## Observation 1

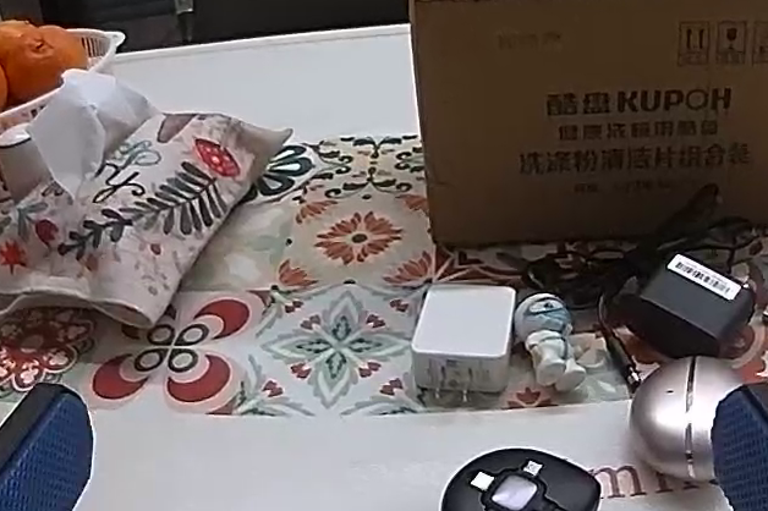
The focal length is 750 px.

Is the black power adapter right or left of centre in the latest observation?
right
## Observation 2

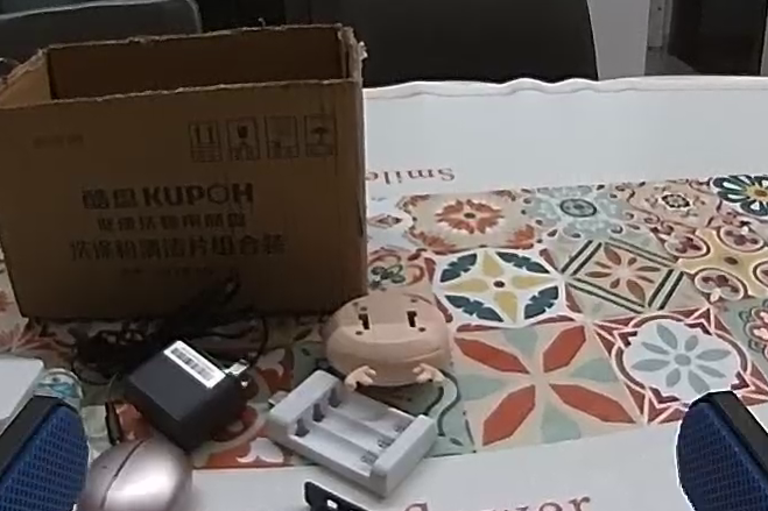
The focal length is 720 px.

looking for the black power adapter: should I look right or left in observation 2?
left
